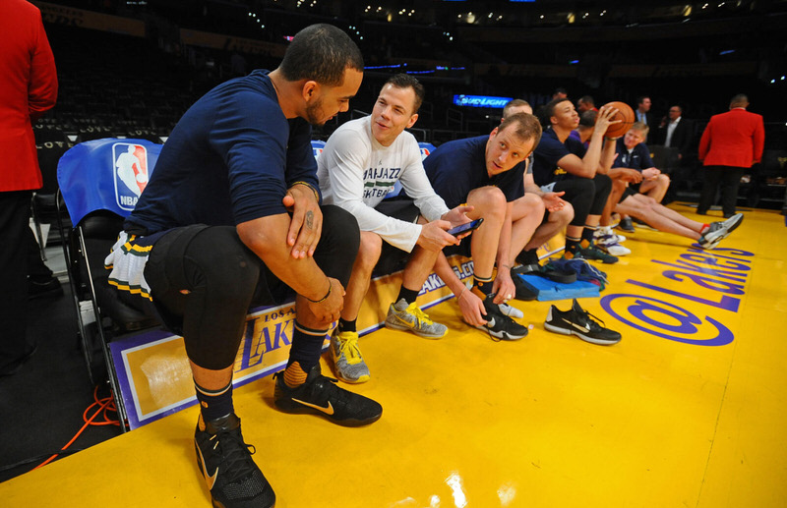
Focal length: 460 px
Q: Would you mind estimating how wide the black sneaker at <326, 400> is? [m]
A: 0.11
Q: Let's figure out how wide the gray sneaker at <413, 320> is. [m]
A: 0.10
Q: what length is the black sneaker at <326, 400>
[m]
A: 0.31
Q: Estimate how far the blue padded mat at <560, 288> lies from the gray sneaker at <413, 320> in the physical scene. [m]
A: 0.94
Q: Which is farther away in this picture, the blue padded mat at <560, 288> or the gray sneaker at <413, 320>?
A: blue padded mat
